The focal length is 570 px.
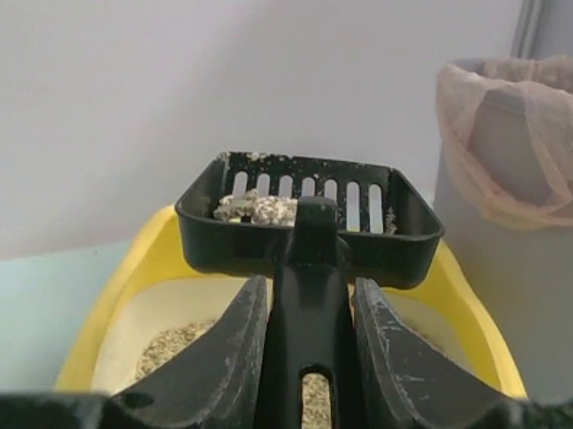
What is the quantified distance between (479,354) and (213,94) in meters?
0.468

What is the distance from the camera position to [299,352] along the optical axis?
0.115 meters

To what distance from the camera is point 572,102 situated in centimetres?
32.4

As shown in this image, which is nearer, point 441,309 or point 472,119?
point 472,119

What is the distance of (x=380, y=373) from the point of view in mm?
86

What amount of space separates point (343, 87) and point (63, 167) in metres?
0.382

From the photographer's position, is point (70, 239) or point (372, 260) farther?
point (70, 239)

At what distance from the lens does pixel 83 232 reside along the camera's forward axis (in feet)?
2.231

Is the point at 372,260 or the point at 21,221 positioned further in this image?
the point at 21,221

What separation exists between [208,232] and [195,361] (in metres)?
0.113

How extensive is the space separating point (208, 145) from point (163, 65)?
0.117 meters

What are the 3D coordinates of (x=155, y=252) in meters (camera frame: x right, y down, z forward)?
(-0.095, 0.028, 0.422)

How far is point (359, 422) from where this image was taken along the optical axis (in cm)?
9.8

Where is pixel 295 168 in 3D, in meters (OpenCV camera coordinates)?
(0.005, -0.024, 0.298)

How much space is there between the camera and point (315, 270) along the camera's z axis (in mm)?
152

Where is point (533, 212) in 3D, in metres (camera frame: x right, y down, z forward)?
(0.163, -0.001, 0.364)

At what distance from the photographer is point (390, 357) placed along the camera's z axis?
0.091m

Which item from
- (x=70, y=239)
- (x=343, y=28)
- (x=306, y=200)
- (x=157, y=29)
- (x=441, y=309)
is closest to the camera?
(x=306, y=200)

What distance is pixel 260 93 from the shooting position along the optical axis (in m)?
0.728

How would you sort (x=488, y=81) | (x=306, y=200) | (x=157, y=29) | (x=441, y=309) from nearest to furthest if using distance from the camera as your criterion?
(x=306, y=200) < (x=488, y=81) < (x=441, y=309) < (x=157, y=29)

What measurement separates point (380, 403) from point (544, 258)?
0.346 meters

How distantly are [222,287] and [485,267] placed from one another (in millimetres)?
216

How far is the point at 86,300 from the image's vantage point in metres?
0.575
